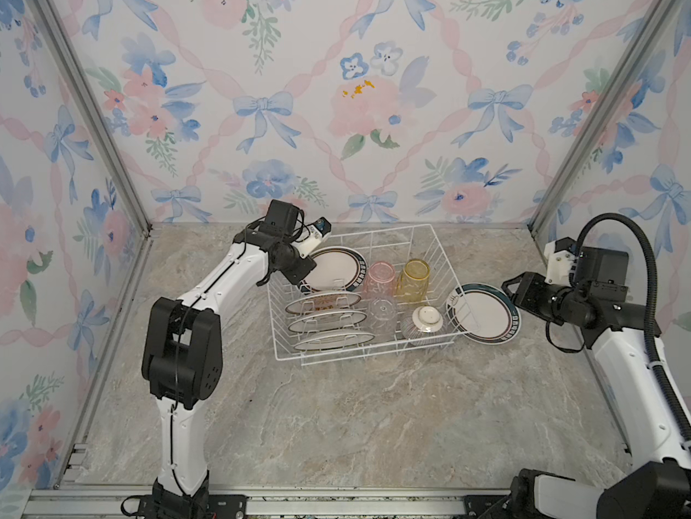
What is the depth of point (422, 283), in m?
0.984
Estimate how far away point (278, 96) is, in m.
0.961
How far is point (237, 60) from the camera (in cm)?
89.8
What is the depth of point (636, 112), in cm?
88.8
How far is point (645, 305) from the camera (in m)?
0.518
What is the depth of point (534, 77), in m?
0.926
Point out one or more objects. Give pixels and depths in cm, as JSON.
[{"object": "clear glass cup", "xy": [293, 384], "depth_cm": 92.1}]
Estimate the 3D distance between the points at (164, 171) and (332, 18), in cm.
58.2
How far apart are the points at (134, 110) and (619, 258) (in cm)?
102.5
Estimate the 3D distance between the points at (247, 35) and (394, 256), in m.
0.657
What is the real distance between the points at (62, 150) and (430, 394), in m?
0.961
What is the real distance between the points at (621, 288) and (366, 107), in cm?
65.8
